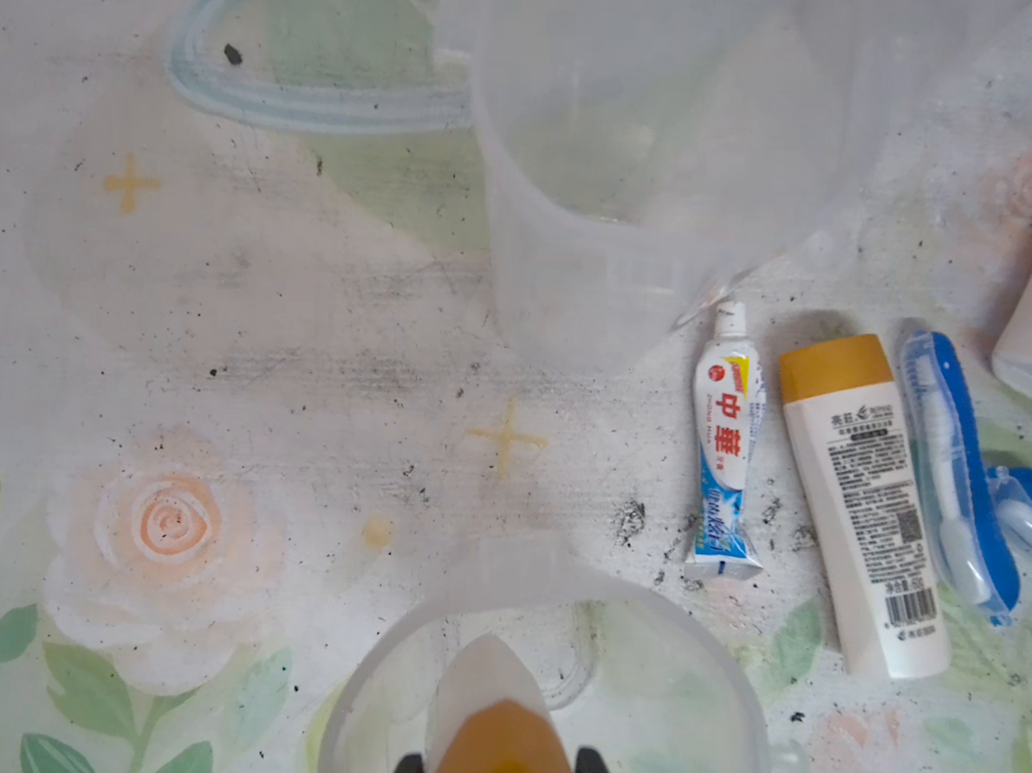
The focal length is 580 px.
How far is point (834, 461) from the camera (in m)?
0.214
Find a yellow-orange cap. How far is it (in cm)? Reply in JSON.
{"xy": [837, 364], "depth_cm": 21.8}
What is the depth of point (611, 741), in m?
0.229
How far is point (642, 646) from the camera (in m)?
0.230
